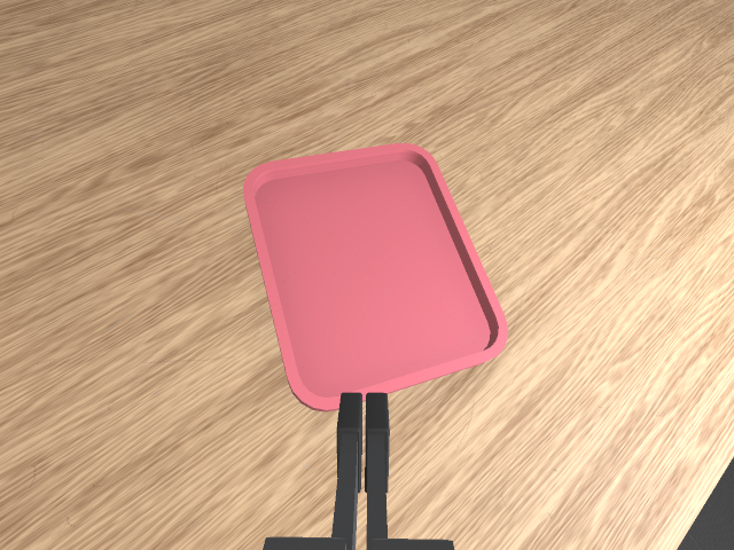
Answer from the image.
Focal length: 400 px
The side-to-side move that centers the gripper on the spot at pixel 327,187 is 3 centimetres to the left.
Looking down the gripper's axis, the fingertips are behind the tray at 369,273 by 17 centimetres.
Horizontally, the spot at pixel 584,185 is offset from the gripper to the right.
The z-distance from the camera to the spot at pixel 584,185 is 36 centimetres.
